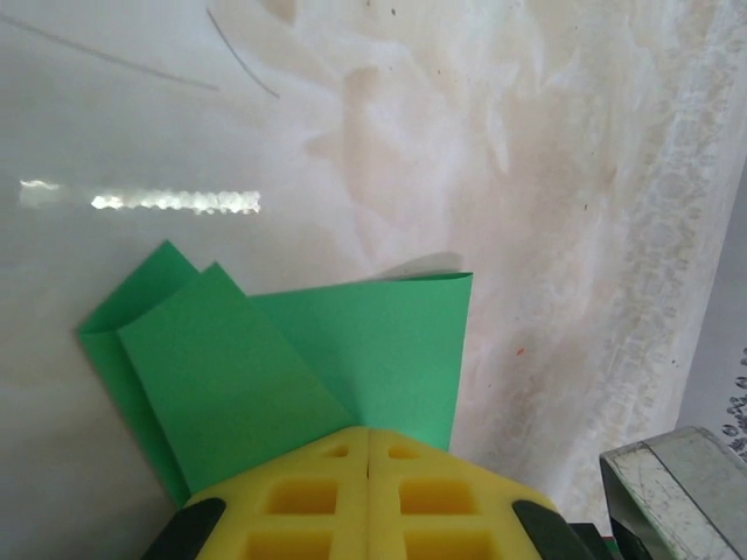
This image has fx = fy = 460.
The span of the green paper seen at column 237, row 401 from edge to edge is 2.1 centimetres.
